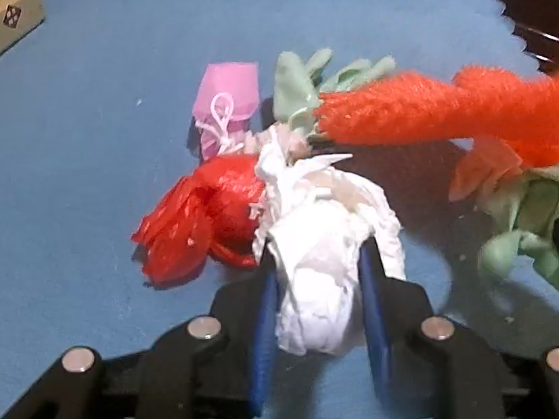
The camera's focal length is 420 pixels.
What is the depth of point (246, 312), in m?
0.088
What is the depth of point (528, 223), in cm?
16.0
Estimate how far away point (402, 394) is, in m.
0.066
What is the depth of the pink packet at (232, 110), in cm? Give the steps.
Physical size ≈ 4.3 cm
Opposite edges: (192, 110), (258, 110)
Size in pixels = 258 − 192 = 66 px
Depth = focal length × physical size / size in pixels = 420 × 4.3 / 66 = 27.4 cm
